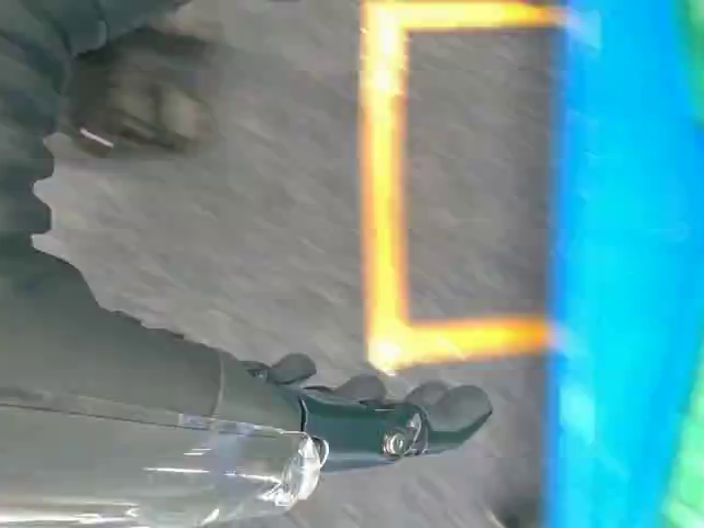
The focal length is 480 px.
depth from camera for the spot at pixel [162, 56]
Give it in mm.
734mm.
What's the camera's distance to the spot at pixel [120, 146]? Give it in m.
0.732m.
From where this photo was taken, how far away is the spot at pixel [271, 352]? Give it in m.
0.811m.
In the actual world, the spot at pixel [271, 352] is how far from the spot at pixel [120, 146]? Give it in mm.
400mm.
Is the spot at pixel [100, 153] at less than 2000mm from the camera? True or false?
True.
